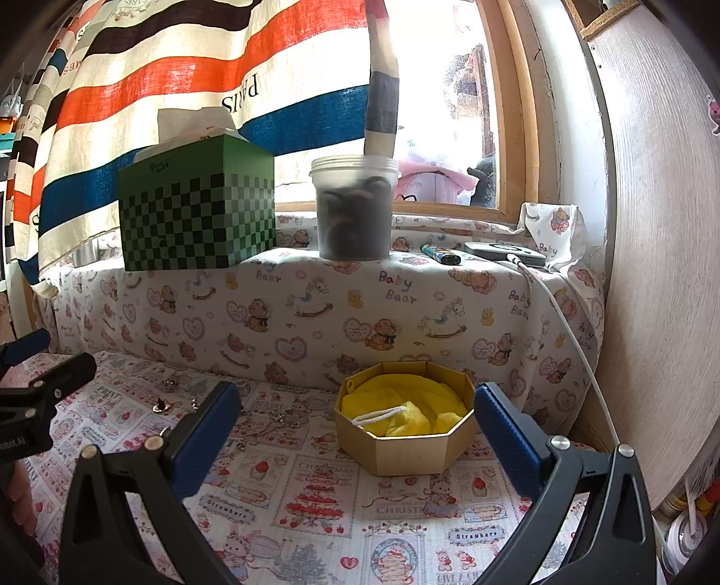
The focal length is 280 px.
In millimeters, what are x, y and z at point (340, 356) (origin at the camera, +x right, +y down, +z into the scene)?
(-19, 55, 287)

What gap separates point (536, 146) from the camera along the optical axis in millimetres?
293

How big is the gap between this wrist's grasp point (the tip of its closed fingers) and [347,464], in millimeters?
117

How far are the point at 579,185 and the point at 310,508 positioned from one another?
0.460 meters

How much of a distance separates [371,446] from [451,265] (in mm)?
180

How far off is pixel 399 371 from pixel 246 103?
402mm

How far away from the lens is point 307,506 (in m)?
0.156

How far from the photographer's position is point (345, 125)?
0.261 m

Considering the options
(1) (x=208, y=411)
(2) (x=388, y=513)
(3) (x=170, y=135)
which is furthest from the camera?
(3) (x=170, y=135)

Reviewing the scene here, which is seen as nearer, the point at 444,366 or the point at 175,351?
the point at 444,366

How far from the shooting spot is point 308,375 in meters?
0.300

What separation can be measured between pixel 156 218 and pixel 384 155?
0.256 m

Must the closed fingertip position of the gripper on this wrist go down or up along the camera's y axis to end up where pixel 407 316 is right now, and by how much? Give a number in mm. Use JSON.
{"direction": "up", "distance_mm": 25}

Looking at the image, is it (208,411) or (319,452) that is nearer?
(208,411)

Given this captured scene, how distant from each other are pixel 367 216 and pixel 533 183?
0.905 feet

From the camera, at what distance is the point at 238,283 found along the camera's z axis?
10.71 inches

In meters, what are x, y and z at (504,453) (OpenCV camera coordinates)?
(0.048, 0.050, 0.072)

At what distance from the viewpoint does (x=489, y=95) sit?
1.071 feet

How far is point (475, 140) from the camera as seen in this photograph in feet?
1.260

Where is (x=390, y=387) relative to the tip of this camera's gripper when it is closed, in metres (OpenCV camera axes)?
(0.032, 0.047, 0.140)

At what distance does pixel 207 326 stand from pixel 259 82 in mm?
321

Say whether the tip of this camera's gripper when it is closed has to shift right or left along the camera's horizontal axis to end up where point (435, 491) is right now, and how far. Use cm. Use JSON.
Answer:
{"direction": "right", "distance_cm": 5.6}

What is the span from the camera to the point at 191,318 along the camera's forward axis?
294 millimetres

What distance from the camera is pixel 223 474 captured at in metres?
0.172

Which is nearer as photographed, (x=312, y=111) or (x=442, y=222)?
(x=312, y=111)

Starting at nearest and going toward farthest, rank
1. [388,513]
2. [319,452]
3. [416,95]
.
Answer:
[388,513] → [319,452] → [416,95]

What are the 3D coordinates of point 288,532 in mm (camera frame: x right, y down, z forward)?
(-46, 151, 132)
